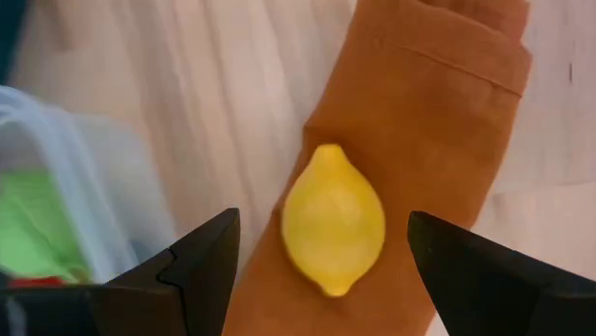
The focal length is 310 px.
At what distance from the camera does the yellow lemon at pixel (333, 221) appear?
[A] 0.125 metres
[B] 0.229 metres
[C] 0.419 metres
A

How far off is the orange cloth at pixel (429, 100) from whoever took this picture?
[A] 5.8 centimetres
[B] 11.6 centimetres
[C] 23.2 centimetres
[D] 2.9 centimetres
B

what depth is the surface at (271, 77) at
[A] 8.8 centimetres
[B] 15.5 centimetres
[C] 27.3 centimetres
B

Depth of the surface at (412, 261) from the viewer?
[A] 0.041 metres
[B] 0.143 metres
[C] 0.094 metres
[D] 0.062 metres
B

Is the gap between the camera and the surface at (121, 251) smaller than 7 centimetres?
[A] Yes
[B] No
B

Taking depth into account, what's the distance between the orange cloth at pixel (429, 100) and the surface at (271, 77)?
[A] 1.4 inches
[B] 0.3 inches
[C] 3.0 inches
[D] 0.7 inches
C

